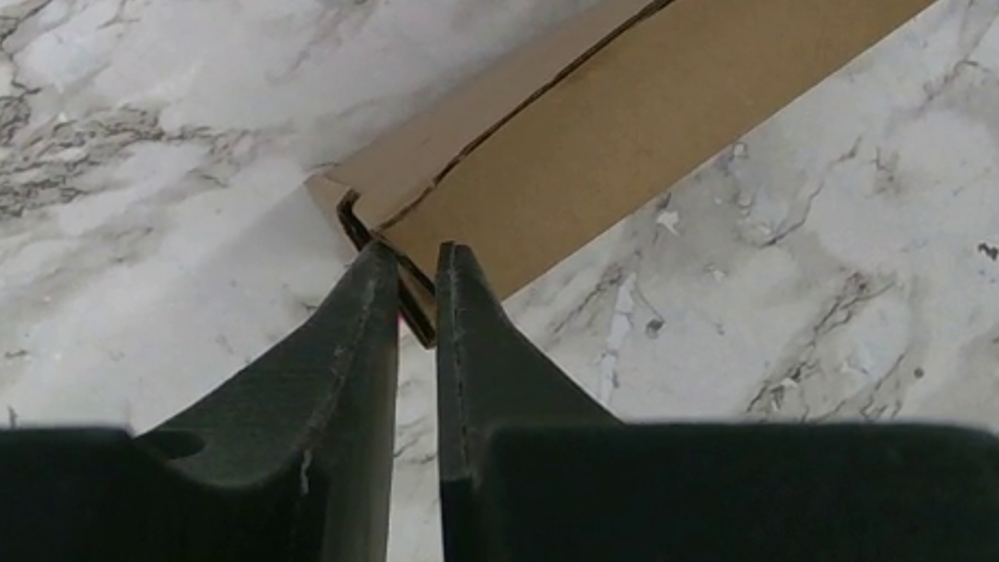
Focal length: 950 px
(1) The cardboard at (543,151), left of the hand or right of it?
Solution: Confirmed: right.
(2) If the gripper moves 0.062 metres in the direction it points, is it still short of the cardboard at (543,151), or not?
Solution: No.
